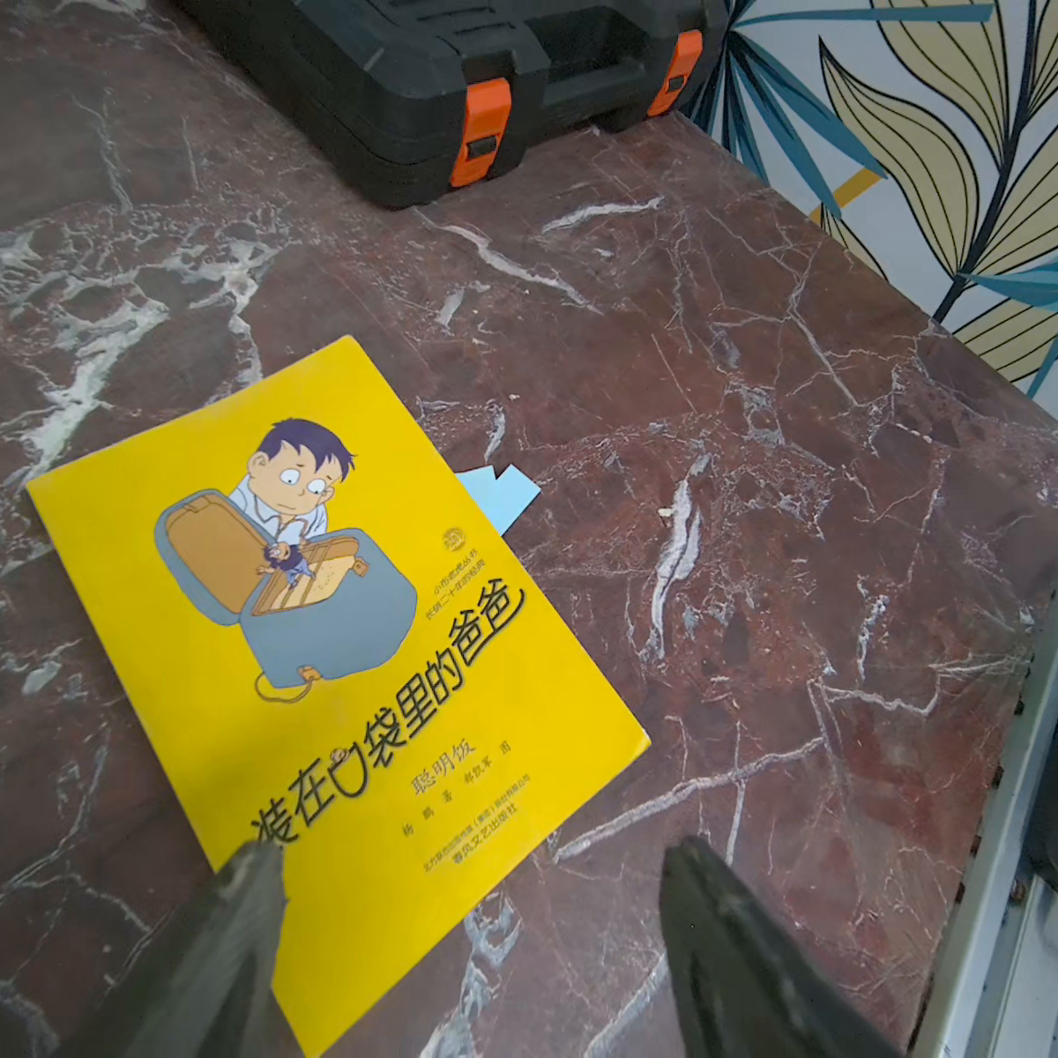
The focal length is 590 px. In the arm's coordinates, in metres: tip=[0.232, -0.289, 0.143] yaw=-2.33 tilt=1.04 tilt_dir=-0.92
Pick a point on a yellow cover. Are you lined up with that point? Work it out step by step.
Yellow cover: at (386, 718)
Where the gripper would land if lowered straight down: (372, 889)
Error right in the image ≈ 0.001 m
Error up in the image ≈ 0.050 m
Image right, in the arm's axes = (cos(yaw), sin(yaw)) = (cos(-2.33), sin(-2.33)) = (-0.688, -0.725)
Image up, in the arm's axes = (-sin(yaw), cos(yaw)) = (0.725, -0.688)
Move = error right * image right + error up * image up = 0.001 * (-0.688, -0.725) + 0.050 * (0.725, -0.688) = (0.036, -0.035) m
Target = tip + move = (0.232, -0.289) + (0.036, -0.035) = (0.268, -0.324) m
Distance to move = sqrt(0.036^2 + (-0.035)^2) = 0.050 m
Lined up (within 0.02 m)? 0.050 >= 0.02, so no
